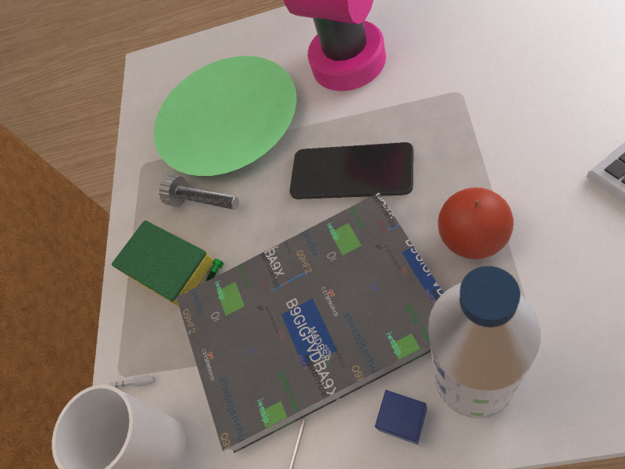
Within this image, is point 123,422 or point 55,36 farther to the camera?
point 55,36

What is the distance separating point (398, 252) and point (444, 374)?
0.559ft

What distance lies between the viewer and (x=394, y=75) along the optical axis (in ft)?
2.086

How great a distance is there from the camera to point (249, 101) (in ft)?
2.205

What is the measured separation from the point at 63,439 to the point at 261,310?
0.656 feet

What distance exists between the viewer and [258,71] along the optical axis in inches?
26.71

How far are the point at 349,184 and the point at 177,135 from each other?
0.844 feet

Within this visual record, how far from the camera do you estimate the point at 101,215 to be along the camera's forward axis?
1160 millimetres

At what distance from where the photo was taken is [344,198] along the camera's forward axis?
22.34 inches

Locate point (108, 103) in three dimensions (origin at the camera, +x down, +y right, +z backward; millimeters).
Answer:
(-552, -858, -2086)

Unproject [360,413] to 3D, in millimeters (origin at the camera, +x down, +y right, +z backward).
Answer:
(165, 44, -457)

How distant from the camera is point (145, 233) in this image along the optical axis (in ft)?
1.905

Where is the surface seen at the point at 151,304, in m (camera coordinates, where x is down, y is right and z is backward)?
(0.080, -0.184, -0.566)

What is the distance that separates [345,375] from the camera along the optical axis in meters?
0.447

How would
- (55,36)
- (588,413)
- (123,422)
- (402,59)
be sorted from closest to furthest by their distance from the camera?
(588,413) → (123,422) → (402,59) → (55,36)

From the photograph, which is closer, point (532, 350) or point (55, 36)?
point (532, 350)

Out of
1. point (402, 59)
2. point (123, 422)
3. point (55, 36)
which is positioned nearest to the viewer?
point (123, 422)

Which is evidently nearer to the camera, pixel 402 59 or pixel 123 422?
pixel 123 422

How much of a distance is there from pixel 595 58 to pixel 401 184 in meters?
0.274

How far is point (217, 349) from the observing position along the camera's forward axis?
1.606 ft

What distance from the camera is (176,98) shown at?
27.13 inches

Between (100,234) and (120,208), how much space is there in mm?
550

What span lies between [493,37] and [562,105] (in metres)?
0.136
